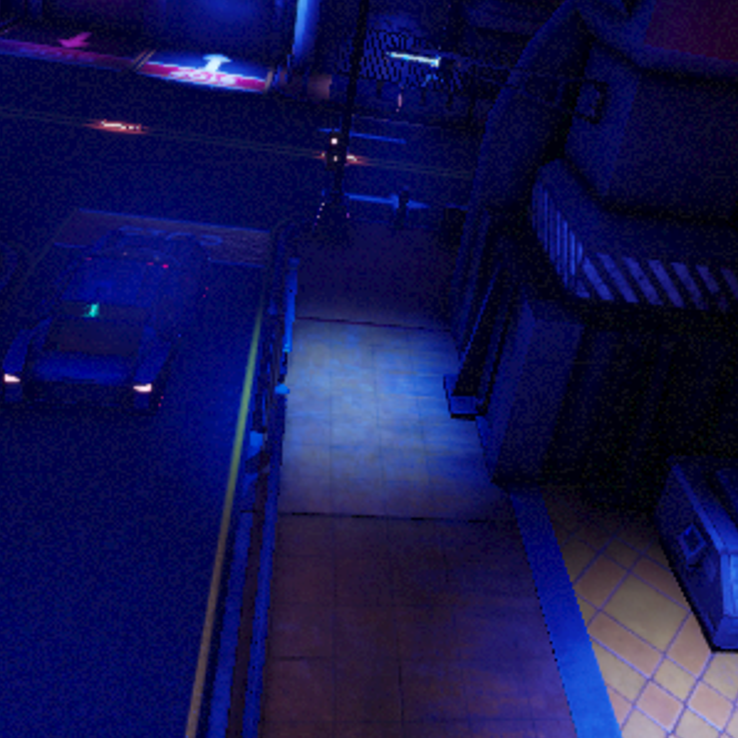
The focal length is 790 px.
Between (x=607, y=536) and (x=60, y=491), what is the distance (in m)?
7.33

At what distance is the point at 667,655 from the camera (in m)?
9.91

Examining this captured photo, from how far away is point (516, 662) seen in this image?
9.61 metres

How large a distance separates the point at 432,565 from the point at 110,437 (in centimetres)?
496

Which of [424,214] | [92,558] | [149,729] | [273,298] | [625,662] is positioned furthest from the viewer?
[424,214]

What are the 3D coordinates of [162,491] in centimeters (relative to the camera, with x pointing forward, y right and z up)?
(1140, -266, -148)

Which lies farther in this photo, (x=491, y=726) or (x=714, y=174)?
(x=714, y=174)

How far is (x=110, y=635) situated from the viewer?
960cm

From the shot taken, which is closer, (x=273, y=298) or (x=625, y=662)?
(x=625, y=662)

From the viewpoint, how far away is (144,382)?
1109 cm

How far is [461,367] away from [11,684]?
7240 millimetres

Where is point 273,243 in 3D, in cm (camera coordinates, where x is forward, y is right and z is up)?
(1798, -207, 294)

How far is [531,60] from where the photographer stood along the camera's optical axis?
12.7m

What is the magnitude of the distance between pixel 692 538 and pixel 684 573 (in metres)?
0.61

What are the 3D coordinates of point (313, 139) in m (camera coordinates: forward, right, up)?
(24.50, -1.71, 7.35)

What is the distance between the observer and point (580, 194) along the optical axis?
11.2 meters

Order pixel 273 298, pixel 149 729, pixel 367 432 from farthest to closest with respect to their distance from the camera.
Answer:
pixel 273 298 → pixel 367 432 → pixel 149 729

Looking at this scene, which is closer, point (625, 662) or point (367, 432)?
point (625, 662)

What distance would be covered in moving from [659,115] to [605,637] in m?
6.62

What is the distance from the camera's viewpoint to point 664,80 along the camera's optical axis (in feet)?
31.4

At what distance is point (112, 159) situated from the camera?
20.7 meters

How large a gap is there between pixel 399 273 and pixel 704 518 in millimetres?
8940

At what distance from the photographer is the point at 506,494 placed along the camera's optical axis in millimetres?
11878
